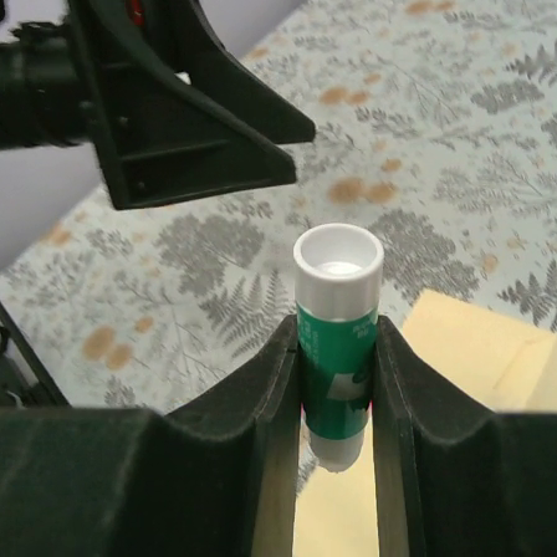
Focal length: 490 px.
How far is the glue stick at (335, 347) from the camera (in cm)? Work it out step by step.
Real size ~ 1.7 cm
Opposite edges: (301, 347), (373, 347)
Apparent size = 373 - 301 = 72 px
Distance = focal length * real size / apparent size = 490 * 1.7 / 72 = 11.6 cm
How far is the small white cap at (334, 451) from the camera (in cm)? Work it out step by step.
Real size ~ 1.4 cm
Opposite edges: (314, 452), (360, 450)
Apparent size = sqrt((360 - 314)**2 + (452 - 450)**2) = 46 px
Distance = focal length * real size / apparent size = 490 * 1.4 / 46 = 14.9 cm
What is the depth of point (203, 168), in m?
0.231
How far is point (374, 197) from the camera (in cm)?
49.6
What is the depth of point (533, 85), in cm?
51.5
